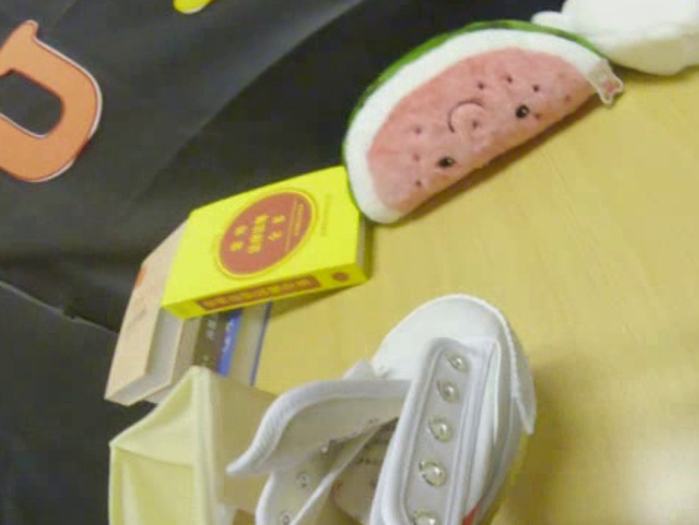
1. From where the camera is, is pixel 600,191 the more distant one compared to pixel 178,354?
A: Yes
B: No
B: No
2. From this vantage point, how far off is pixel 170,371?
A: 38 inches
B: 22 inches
B: 22 inches
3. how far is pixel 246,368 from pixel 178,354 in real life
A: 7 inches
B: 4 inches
B: 4 inches
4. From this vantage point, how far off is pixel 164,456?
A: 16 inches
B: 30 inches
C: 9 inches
A: 16 inches
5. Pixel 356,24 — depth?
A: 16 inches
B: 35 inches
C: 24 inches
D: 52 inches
C: 24 inches
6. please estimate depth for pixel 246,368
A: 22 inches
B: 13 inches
A: 22 inches
